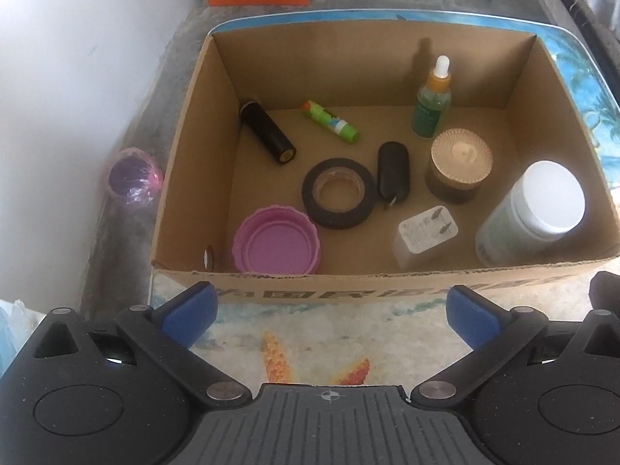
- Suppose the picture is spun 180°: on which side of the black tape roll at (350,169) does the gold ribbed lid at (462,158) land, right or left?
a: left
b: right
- a
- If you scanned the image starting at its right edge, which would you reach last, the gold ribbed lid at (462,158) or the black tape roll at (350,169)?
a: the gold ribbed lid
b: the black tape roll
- b
